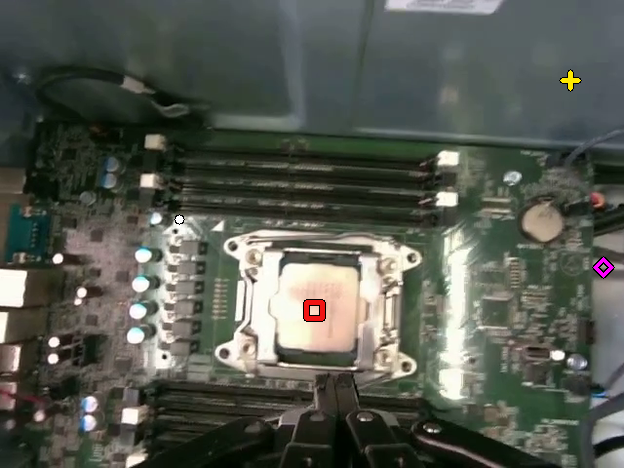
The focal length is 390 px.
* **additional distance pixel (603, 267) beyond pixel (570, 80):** 8 cm
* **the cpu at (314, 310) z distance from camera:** 19 cm
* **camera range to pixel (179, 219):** 21 cm
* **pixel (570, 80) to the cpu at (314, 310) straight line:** 14 cm
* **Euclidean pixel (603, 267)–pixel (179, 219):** 24 cm
